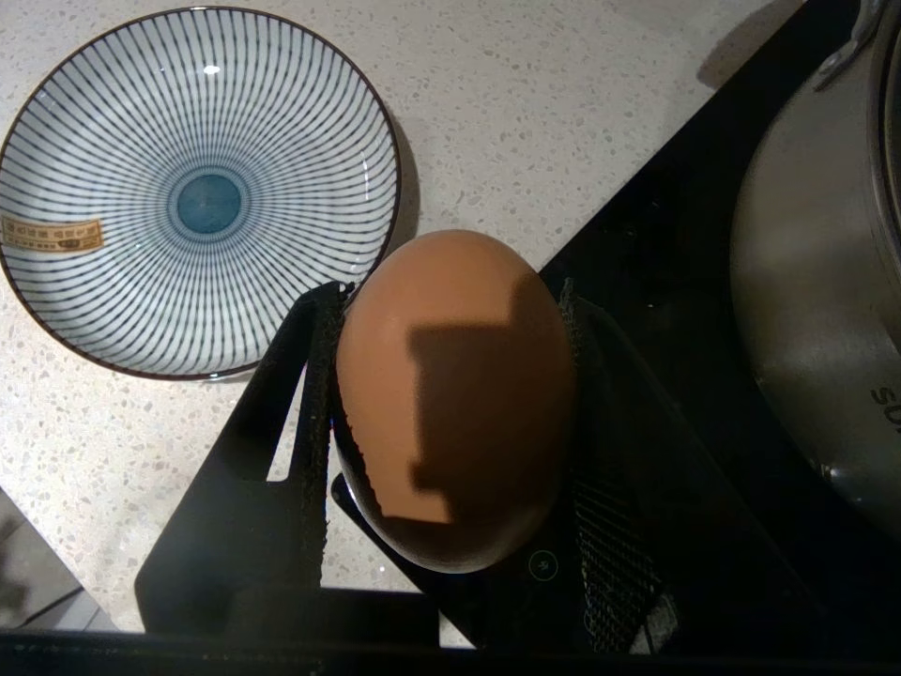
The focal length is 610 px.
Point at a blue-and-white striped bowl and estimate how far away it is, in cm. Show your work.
Pixel: (195, 184)
Opposite edges: (30, 311), (351, 64)
Size in pixels = sqrt((351 - 30)^2 + (311 - 64)^2) = 405 px
True size: about 17.7 cm
Depth = focal length * true size / size in pixels = 610 * 17.7 / 405 = 26.7 cm
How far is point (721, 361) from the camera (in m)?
0.26
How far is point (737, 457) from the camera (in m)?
0.25
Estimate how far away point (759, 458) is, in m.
0.25
